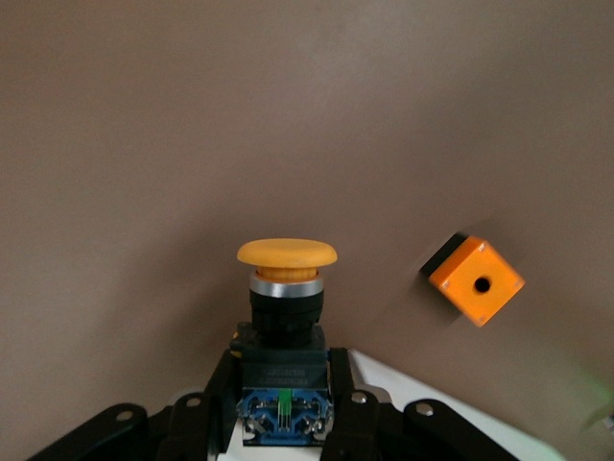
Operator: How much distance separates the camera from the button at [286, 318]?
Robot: Somewhere near 14.2 centimeters.
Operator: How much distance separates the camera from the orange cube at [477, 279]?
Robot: Somewhere near 43.3 centimeters.
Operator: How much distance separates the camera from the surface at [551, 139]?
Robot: Somewhere near 46.7 centimeters.
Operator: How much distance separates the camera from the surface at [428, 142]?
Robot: Somewhere near 45.5 centimeters.
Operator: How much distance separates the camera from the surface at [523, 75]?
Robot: Somewhere near 44.8 centimeters.
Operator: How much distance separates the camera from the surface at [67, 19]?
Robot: Somewhere near 39.6 centimeters.
